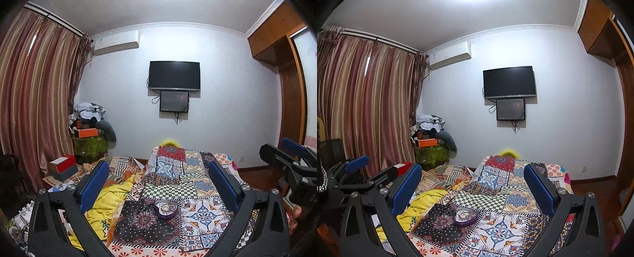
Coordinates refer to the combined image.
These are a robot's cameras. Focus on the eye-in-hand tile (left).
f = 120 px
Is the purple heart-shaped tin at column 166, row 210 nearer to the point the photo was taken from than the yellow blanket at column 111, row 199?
Yes.
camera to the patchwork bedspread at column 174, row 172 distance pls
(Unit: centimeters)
84.6 centimeters.
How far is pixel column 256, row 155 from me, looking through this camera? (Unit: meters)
1.626 meters.
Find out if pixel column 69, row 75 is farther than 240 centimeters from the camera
No.
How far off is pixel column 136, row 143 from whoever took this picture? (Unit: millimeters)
1866 millimeters.
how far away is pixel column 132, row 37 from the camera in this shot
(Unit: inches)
59.7 inches.
